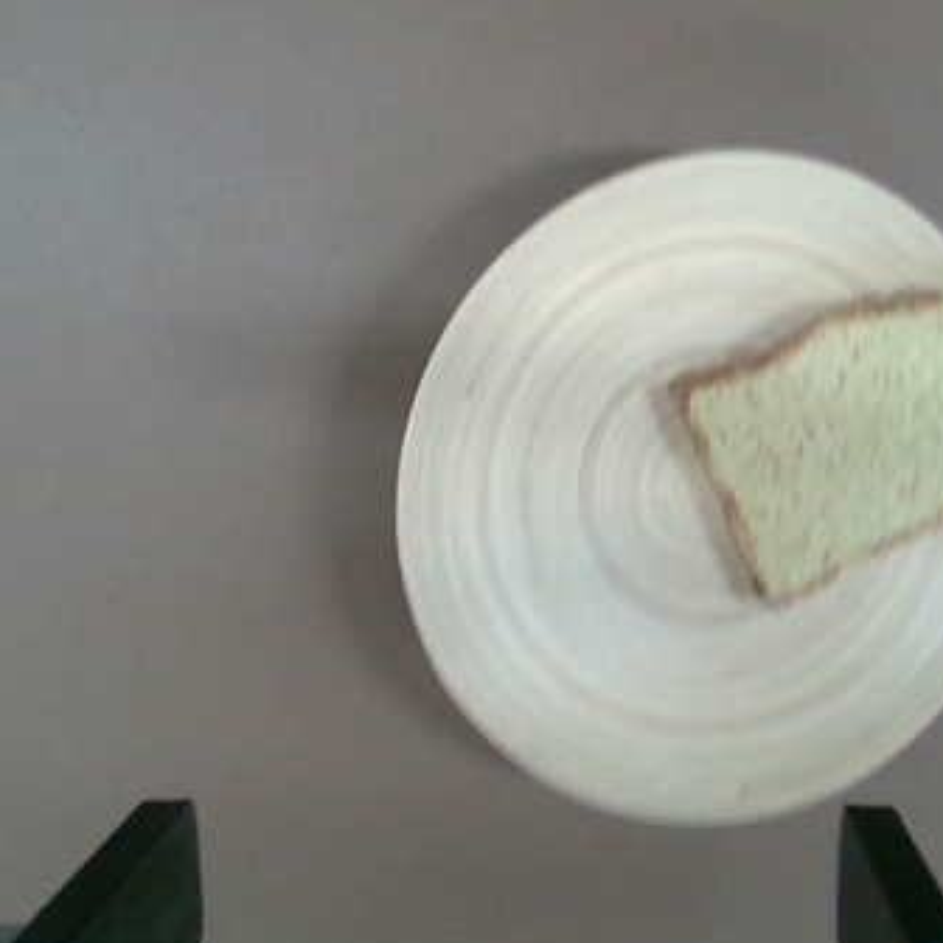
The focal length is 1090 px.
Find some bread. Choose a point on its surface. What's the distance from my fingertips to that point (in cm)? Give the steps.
Where the fingertips would meet: pixel (518, 869), depth ≈ 16.4 cm
Bread: pixel (848, 439), depth ≈ 49.8 cm
Ahead = object depth - fingertip depth = 49.8 - 16.4 = 33.4 cm
Right of the fingertips ≈ 13.0 cm
Down from the fingertips ≈ -7.1 cm
Total distance = sqrt(ahead^2 + right^2 + down^2) = sqrt(33.4^2 + 13.0^2 + (-7.1)^2) = 36.5 cm
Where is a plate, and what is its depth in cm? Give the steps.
Position in the image: (593, 627)
Edges: (564, 792), (869, 182)
Span in the image = sqrt((869 - 564)^2 + (792 - 182)^2) = 682 px
Real span ≈ 30.8 cm
Distance = focal length * real span / span in the image = 1090 * 30.8 / 682 = 49.2 cm
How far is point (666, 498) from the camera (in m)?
0.510
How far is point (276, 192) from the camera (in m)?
0.454
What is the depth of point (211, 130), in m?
0.444
